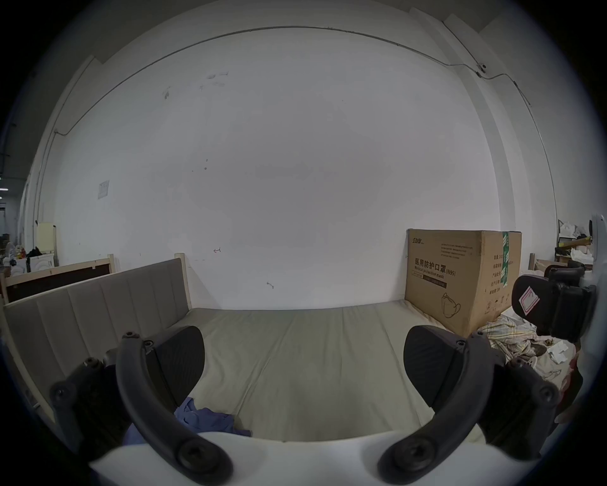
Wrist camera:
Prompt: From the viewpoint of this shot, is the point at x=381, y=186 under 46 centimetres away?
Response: no

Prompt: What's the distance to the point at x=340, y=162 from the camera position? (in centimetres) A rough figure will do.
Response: 104 centimetres

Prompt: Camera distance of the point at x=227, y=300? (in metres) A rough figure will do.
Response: 1.08 metres

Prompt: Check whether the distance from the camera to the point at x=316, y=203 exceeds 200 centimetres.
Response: no

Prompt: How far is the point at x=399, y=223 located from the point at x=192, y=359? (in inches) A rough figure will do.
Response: 49 inches

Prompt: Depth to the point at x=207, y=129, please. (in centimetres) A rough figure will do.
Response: 99 centimetres

